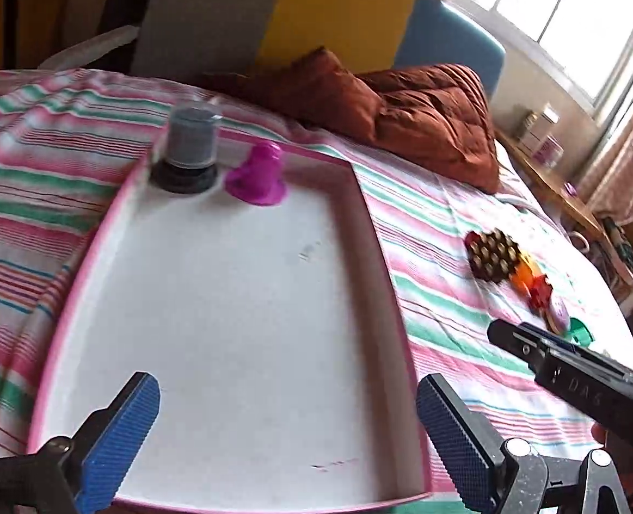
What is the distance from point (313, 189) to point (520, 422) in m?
0.293

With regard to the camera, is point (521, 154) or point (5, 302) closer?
point (5, 302)

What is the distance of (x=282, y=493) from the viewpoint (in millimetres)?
135

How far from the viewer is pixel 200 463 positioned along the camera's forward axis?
13.2cm

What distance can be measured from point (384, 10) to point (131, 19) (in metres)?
0.765

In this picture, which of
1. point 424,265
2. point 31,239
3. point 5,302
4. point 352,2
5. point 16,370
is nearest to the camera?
point 16,370

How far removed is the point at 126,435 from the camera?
74mm

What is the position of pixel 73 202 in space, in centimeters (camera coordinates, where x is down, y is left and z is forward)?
(-4.9, 19.4, 21.6)

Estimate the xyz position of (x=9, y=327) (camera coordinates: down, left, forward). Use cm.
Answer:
(3.9, 18.1, 13.2)

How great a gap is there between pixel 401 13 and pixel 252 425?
1.071 meters

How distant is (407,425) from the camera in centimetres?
16.8

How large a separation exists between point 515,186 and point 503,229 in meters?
0.255

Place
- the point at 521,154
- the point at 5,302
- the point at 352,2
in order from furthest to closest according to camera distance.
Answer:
the point at 521,154 → the point at 352,2 → the point at 5,302

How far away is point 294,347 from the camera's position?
19.8cm

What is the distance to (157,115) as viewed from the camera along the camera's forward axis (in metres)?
0.342

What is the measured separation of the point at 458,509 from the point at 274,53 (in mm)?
1032

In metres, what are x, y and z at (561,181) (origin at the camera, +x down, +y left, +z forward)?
(-0.350, -1.093, 1.163)

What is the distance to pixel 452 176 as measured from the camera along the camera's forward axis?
523mm

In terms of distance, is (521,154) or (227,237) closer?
(227,237)

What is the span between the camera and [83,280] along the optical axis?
5.76 inches

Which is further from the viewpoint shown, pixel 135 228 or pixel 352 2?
pixel 352 2

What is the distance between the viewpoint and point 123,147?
28.2 cm

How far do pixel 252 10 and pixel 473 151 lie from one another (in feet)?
2.340
